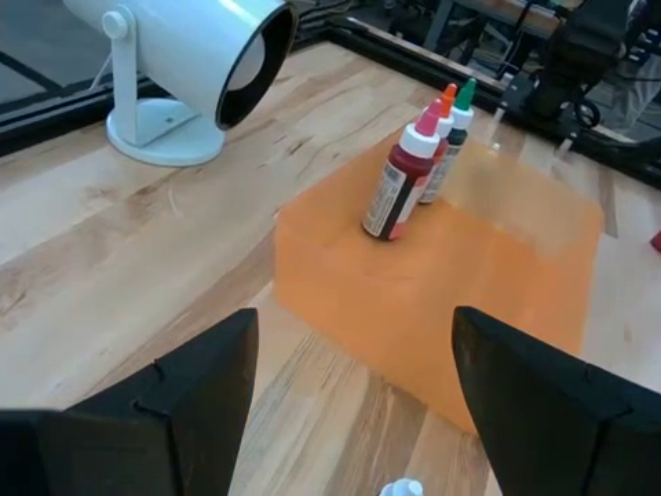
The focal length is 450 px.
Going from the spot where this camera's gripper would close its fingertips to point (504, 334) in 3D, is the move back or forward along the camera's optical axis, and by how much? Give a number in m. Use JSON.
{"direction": "back", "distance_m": 0.022}

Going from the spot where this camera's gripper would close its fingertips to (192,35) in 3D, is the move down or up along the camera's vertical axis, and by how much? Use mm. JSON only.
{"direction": "up", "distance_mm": 169}

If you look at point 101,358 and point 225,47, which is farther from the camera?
point 225,47

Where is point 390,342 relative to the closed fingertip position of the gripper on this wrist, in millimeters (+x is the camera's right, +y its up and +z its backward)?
(29, -37, -163)

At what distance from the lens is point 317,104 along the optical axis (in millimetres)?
573

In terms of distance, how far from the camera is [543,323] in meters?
0.373

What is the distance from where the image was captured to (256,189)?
0.406 m

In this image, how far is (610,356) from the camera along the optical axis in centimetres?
37.3

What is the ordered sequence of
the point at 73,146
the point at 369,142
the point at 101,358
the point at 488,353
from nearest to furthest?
the point at 488,353
the point at 101,358
the point at 73,146
the point at 369,142

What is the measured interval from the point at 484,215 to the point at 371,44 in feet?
1.462

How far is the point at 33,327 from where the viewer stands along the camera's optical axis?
25.3cm

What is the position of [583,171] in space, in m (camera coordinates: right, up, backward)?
(0.361, 0.109, -0.644)

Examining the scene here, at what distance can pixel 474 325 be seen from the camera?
0.093 meters

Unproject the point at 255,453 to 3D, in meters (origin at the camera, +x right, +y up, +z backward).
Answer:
(-0.040, -0.110, -0.236)

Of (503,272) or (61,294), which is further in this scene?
(503,272)

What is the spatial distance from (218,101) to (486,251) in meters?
0.278

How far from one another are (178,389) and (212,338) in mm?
21

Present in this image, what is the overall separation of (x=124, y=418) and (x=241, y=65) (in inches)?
13.28

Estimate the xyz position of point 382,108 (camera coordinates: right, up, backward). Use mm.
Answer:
(71, 193, -620)

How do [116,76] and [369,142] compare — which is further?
[369,142]

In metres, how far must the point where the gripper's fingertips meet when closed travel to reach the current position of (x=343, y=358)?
0.193

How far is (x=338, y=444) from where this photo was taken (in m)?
0.251

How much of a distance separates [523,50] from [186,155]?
195.3 cm

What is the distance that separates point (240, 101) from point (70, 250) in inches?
7.15

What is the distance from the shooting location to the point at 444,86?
730 mm

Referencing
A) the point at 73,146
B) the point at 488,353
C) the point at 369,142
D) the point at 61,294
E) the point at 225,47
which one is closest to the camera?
the point at 488,353

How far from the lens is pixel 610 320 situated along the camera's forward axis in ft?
1.343
